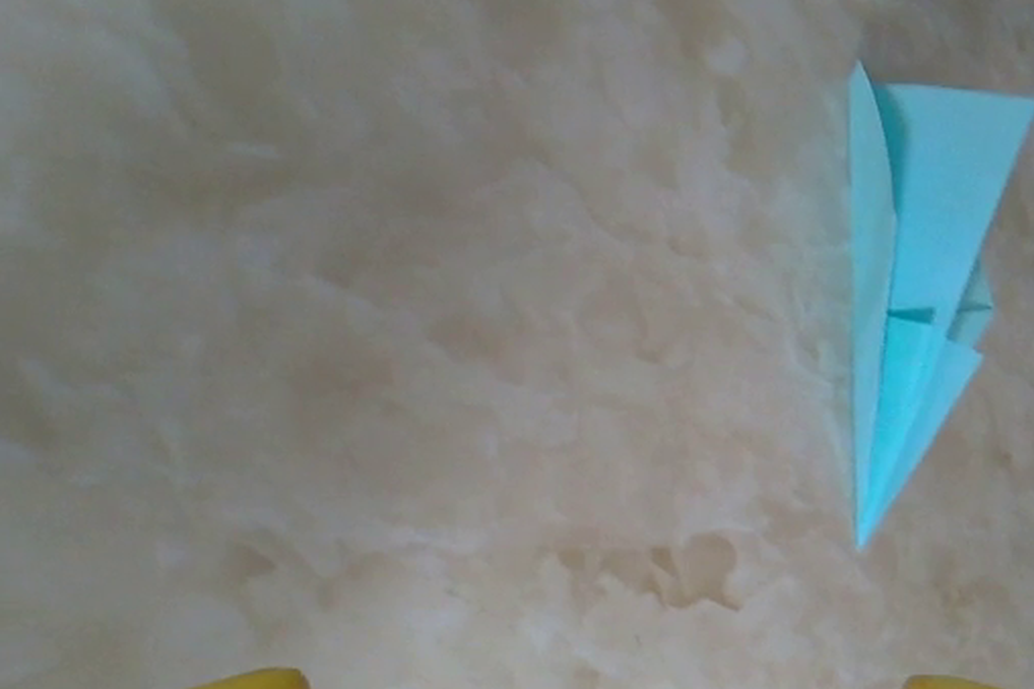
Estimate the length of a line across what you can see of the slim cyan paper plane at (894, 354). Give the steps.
Real size ≈ 20.0 cm
Endpoints: (859, 545), (944, 87)
Apparent size = √((944 − 859)² + (545 − 87)²) = 466 px
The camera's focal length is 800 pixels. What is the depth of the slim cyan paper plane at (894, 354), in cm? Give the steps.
Distance from the camera = focal length × real size ÷ apparent size = 800 × 20.0 ÷ 466 = 34.3 cm
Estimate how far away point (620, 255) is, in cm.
27.9
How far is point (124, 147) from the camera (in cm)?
19.4
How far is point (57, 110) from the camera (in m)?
0.186
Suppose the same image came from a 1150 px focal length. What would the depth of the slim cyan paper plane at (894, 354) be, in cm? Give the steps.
Distance from the camera = focal length × real size ÷ apparent size = 1150 × 20.0 ÷ 466 = 49.4 cm
